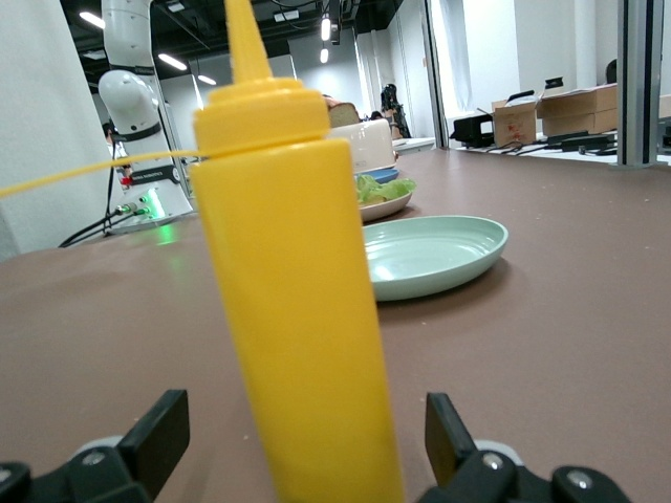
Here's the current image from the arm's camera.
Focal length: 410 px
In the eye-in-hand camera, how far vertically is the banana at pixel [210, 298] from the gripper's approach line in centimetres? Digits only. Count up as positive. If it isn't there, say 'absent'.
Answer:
absent
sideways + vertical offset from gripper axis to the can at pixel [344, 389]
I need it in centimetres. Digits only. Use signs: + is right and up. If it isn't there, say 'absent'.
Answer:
absent
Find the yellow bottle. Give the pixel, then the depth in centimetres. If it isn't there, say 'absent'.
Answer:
[294, 305], 9.8 centimeters
